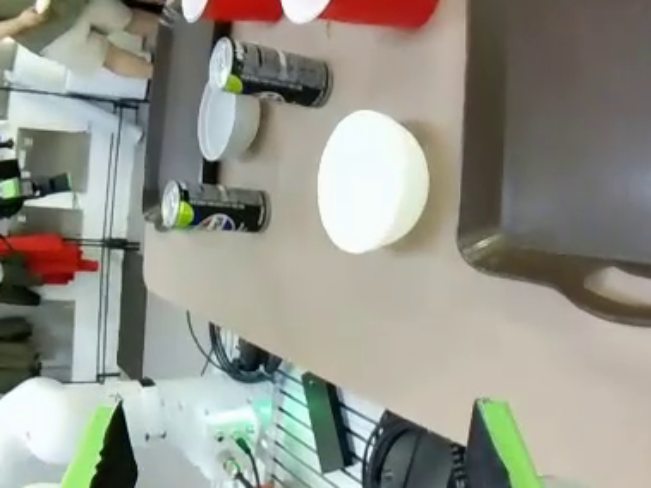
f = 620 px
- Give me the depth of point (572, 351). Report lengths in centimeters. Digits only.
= 36.9
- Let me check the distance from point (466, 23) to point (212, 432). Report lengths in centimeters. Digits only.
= 76.6
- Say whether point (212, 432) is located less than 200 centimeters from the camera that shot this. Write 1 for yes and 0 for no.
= 1
